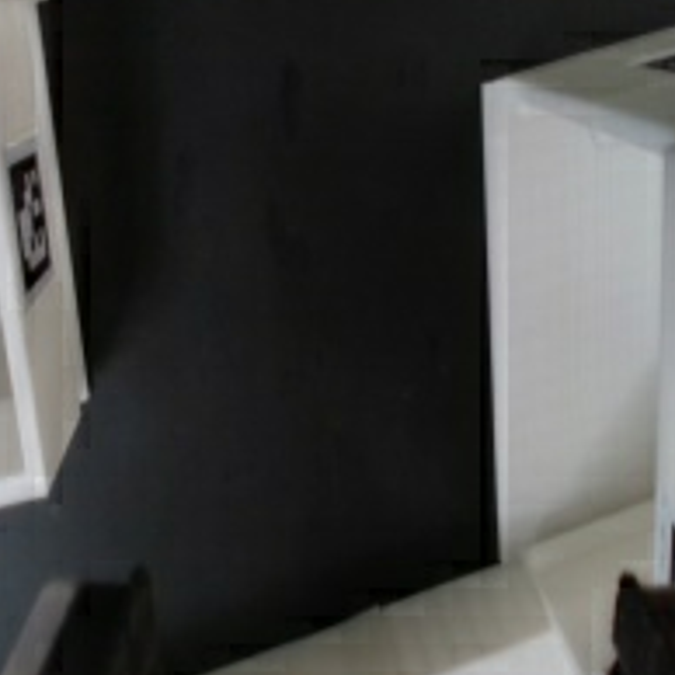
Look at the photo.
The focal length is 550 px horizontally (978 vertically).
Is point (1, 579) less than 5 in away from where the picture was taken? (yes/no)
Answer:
no
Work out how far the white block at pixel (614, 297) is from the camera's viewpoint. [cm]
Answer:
21.8 cm
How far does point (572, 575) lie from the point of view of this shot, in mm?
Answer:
223 mm
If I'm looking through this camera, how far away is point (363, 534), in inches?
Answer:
8.8 in
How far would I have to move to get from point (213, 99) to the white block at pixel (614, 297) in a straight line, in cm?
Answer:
15.9 cm
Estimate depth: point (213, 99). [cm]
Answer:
18.6 cm
